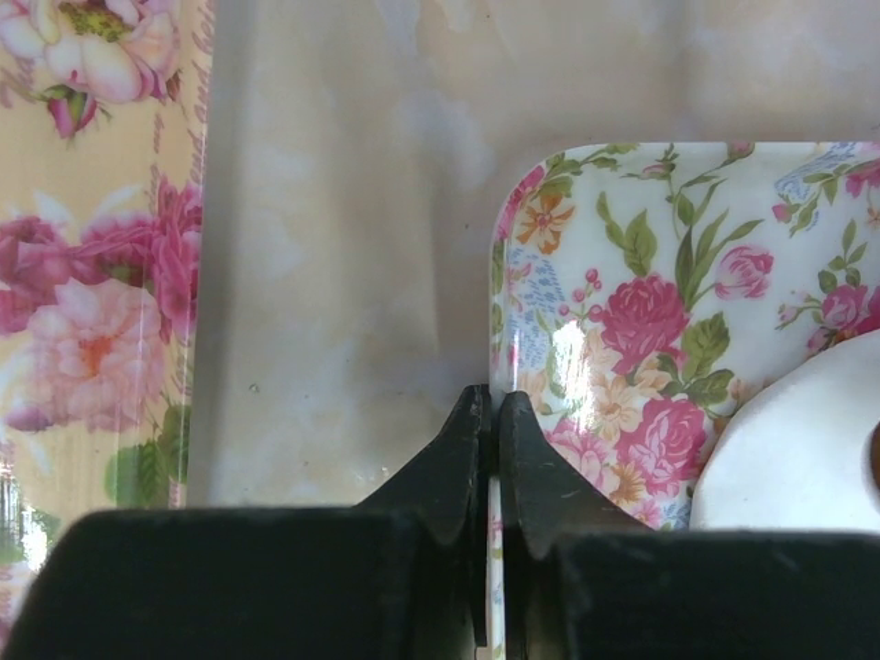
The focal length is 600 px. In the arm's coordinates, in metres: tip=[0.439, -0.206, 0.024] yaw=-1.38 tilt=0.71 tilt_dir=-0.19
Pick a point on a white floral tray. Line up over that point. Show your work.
White floral tray: pixel (700, 260)
Where the gripper would land: (488, 401)
Gap right in the image ≈ 0.061 m
Gap up in the image ≈ 0.035 m
Image right, in the arm's axes = (cos(yaw), sin(yaw)) = (cos(-1.38), sin(-1.38)) = (0.190, -0.982)
Image up, in the arm's axes = (-sin(yaw), cos(yaw)) = (0.982, 0.190)
Move = gap right * image right + gap up * image up = 0.061 * (0.190, -0.982) + 0.035 * (0.982, 0.190) = (0.046, -0.053) m
Goal = tip + move = (0.439, -0.206) + (0.046, -0.053) = (0.485, -0.259) m
Length of the move = sqrt(0.046^2 + (-0.053)^2) = 0.070 m
Lined up already (within 0.02 m)? 0.070 >= 0.02, so no
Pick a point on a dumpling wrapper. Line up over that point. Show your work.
Dumpling wrapper: pixel (785, 480)
Where the gripper would land: (488, 401)
Gap right in the image ≈ 0.097 m
Gap up in the image ≈ -0.035 m
Image right, in the arm's axes = (cos(yaw), sin(yaw)) = (cos(-1.38), sin(-1.38)) = (0.190, -0.982)
Image up, in the arm's axes = (-sin(yaw), cos(yaw)) = (0.982, 0.190)
Move = gap right * image right + gap up * image up = 0.097 * (0.190, -0.982) + (-0.035) * (0.982, 0.190) = (-0.016, -0.102) m
Goal = tip + move = (0.439, -0.206) + (-0.016, -0.102) = (0.423, -0.308) m
Length of the move = sqrt((-0.016)^2 + (-0.102)^2) = 0.103 m
Lined up already (within 0.02 m)? 0.103 >= 0.02, so no
